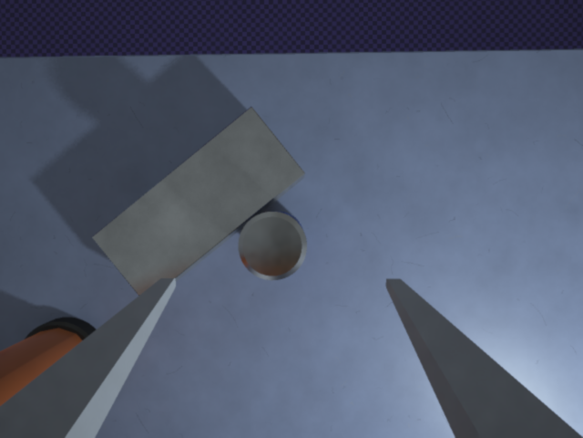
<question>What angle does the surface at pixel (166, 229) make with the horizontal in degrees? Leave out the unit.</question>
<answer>0</answer>
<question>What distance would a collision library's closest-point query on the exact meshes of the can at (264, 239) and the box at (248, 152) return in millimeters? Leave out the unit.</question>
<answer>6</answer>
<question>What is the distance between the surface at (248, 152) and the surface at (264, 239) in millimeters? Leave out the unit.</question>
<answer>113</answer>
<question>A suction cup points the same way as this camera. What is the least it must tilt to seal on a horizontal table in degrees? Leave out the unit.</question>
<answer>1</answer>
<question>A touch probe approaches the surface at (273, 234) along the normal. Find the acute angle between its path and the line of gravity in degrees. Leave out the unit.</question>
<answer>0</answer>
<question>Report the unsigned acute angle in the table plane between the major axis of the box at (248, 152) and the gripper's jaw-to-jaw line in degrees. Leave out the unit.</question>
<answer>39</answer>
